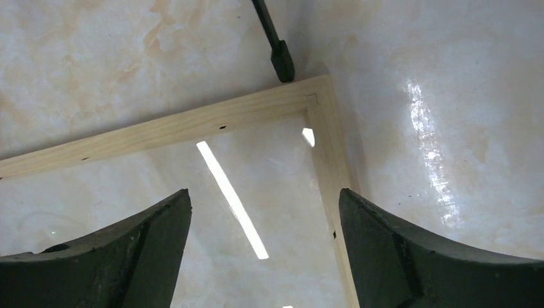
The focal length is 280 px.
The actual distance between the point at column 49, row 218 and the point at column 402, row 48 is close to 349 mm.
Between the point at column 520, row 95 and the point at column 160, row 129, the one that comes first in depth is the point at column 520, row 95.
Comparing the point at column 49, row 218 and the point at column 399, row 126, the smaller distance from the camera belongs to the point at column 399, row 126.
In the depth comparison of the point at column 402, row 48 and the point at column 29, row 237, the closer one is the point at column 402, row 48.
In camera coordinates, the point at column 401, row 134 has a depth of 162 mm.
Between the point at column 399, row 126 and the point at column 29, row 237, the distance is 382 mm.
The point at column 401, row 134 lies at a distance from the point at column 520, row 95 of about 58 mm.
